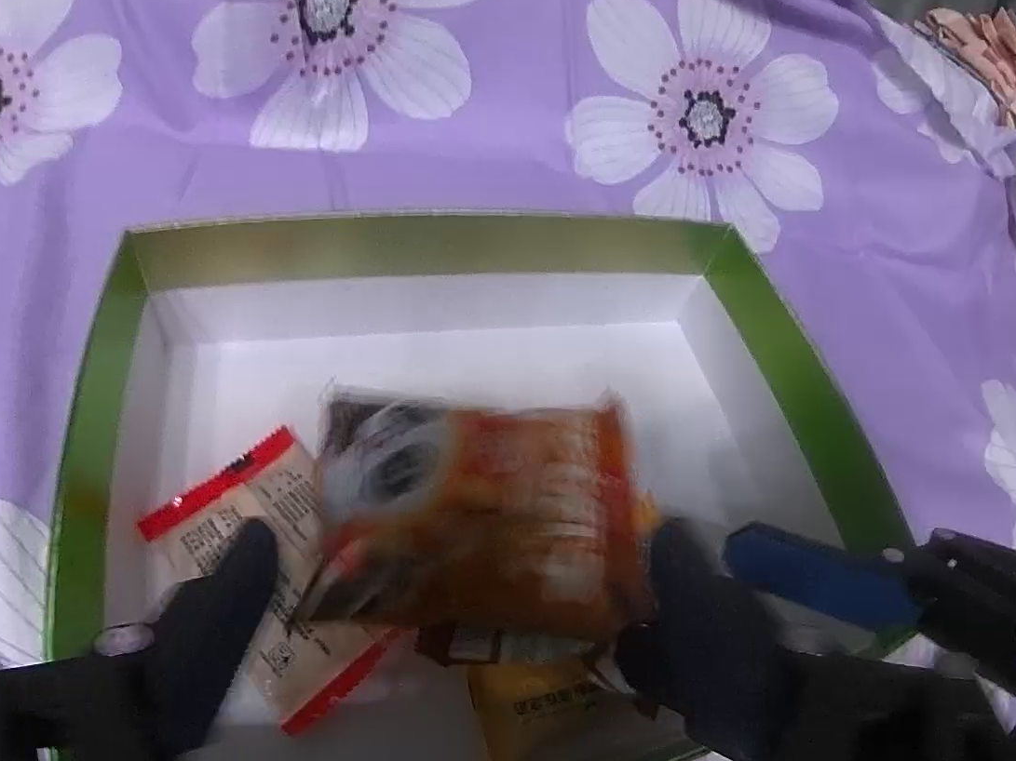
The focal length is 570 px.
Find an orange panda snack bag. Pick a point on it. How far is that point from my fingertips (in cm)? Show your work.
Where the fingertips would meet: pixel (466, 518), depth ≈ 13.1 cm
Orange panda snack bag: pixel (453, 513), depth ≈ 12.7 cm
Forward = object depth - fingertip depth = 12.7 - 13.1 = -0.4 cm
Right of the fingertips ≈ -0.3 cm
Down from the fingertips ≈ -0.2 cm
Total distance = √(forward² + right² + down²) = √((-0.4)² + (-0.3)² + (-0.2)²) = 0.5 cm
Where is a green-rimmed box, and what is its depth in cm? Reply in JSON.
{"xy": [226, 327], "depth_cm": 24.2}
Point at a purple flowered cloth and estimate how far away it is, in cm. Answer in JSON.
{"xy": [386, 33], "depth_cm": 35.7}
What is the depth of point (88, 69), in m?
0.327
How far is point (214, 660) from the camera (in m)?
0.074
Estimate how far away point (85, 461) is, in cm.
14.4
